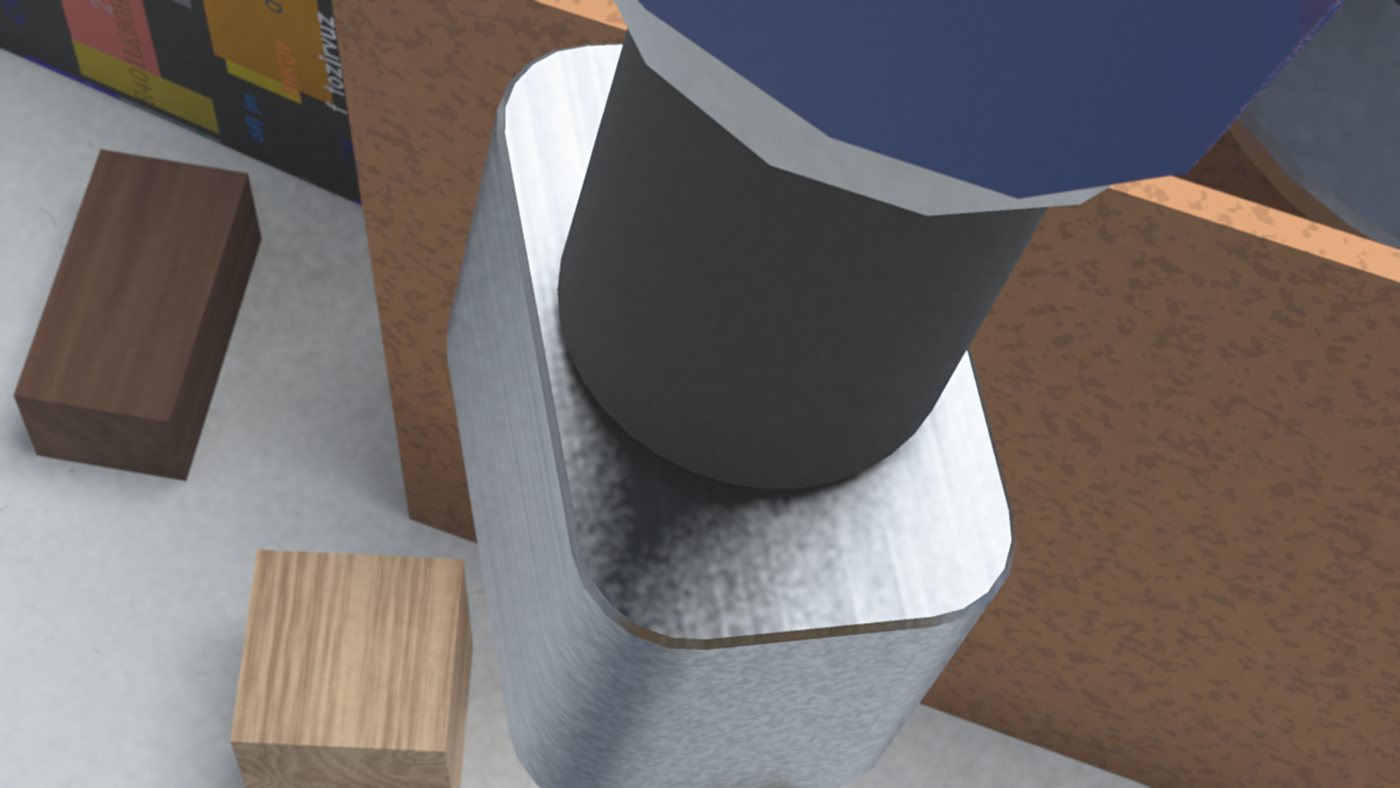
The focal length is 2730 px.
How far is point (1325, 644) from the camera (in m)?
0.545
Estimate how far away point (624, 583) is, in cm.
31.4
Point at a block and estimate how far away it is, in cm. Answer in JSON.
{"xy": [140, 315], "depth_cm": 65.2}
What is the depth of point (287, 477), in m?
0.665
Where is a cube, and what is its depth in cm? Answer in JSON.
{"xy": [353, 672], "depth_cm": 59.0}
